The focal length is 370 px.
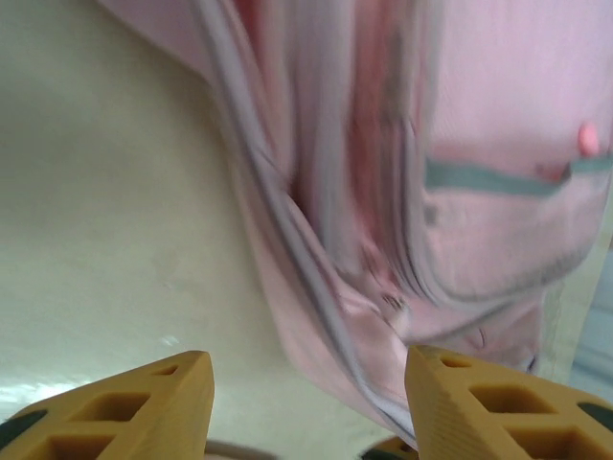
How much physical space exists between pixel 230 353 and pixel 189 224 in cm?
6.7

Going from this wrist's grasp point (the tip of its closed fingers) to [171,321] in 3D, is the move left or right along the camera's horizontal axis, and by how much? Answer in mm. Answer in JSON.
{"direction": "left", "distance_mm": 55}

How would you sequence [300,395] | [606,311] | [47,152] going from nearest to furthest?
[47,152] < [300,395] < [606,311]

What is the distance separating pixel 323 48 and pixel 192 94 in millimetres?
60

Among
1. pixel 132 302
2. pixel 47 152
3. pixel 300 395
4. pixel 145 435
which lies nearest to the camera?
pixel 145 435

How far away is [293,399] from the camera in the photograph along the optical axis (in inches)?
8.22

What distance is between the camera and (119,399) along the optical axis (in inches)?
2.85

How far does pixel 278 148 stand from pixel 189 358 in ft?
0.215

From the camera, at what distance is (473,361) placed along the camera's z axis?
0.263ft

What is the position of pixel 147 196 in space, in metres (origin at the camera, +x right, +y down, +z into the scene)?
(-0.058, -0.011, 0.139)

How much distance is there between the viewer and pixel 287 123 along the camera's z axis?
11.4 cm

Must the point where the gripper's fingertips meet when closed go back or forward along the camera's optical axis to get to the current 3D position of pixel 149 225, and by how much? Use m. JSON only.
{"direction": "forward", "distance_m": 0.048}

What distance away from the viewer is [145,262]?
14.3cm

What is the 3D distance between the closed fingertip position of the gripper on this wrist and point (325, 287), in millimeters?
34

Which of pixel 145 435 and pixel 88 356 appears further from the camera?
pixel 88 356

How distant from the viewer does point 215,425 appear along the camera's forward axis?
0.179 meters

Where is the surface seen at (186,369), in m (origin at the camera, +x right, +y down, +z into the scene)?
(-0.025, 0.030, 0.079)

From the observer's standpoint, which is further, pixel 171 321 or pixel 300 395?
pixel 300 395

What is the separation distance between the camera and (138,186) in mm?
136

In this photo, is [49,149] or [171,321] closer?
[49,149]

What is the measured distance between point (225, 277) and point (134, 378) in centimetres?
9.1

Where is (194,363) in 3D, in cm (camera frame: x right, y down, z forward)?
(-2.4, 3.0, 8.3)

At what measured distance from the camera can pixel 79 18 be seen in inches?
4.56

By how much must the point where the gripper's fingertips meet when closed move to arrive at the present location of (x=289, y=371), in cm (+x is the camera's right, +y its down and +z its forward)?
(-0.8, 4.4, 10.9)

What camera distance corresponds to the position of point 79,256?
0.422 feet

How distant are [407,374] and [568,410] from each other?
0.037m

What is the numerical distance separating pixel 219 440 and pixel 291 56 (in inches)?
6.90
